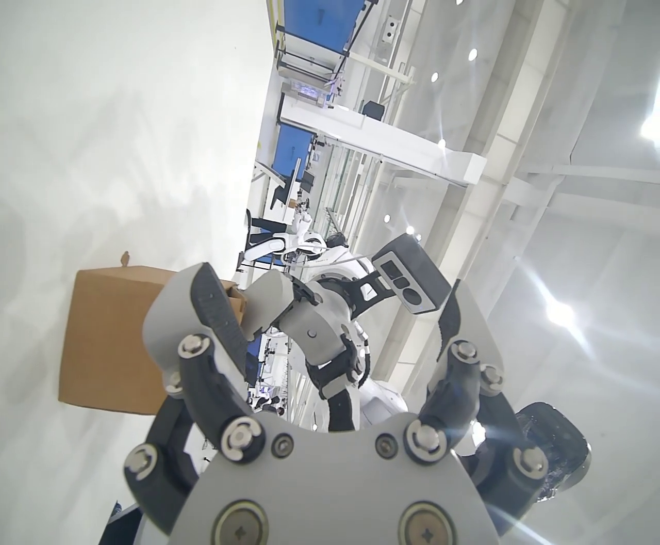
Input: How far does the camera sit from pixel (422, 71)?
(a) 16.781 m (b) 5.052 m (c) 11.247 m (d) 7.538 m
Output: (b)
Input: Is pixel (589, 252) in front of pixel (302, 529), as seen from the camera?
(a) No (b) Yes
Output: (a)
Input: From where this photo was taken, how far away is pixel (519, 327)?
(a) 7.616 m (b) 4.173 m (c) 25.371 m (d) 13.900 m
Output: (b)
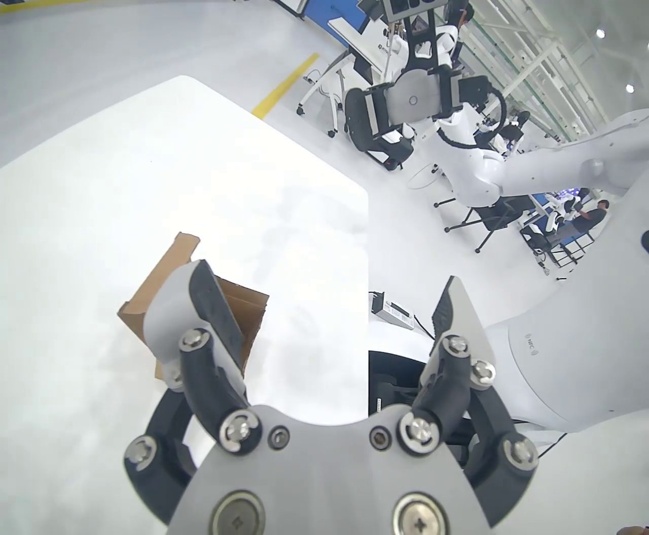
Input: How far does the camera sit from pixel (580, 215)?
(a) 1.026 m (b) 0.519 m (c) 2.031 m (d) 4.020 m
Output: (d)
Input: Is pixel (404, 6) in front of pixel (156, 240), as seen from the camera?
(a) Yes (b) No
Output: (a)
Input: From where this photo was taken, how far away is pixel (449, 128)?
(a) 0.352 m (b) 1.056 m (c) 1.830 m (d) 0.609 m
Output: (a)
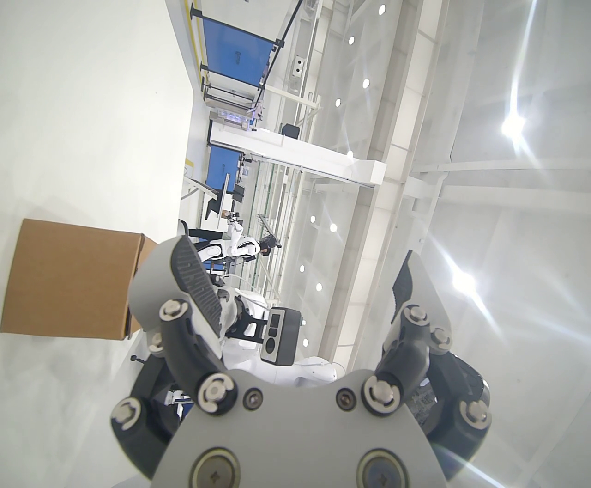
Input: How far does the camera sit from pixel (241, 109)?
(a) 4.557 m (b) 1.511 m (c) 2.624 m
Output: (a)
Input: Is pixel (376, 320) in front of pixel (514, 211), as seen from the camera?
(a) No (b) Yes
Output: (a)
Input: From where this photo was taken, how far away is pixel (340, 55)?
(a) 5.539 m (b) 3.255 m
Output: (a)
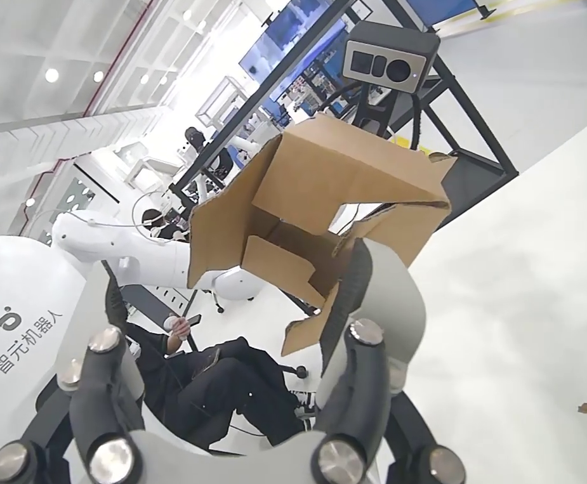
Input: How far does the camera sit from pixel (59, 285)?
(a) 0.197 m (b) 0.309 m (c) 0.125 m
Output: (b)
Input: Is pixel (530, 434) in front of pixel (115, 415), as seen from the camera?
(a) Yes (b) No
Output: (b)
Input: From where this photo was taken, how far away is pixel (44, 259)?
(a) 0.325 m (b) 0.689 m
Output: (a)
